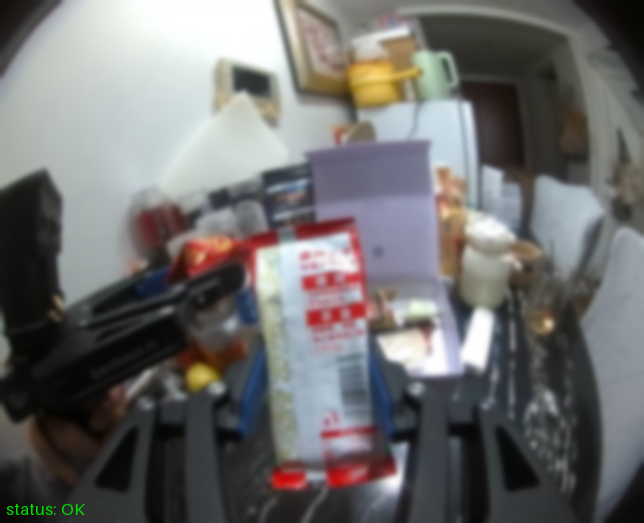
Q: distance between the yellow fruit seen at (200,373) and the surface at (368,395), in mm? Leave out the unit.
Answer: 301
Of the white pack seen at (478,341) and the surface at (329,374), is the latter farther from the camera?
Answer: no
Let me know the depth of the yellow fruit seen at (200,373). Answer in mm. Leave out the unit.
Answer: 311
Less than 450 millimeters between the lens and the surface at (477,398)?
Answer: yes
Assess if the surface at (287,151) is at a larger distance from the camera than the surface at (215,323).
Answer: yes
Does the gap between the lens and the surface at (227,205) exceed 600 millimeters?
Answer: no
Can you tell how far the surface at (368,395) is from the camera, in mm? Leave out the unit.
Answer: 97
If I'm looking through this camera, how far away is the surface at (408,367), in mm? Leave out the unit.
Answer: 288
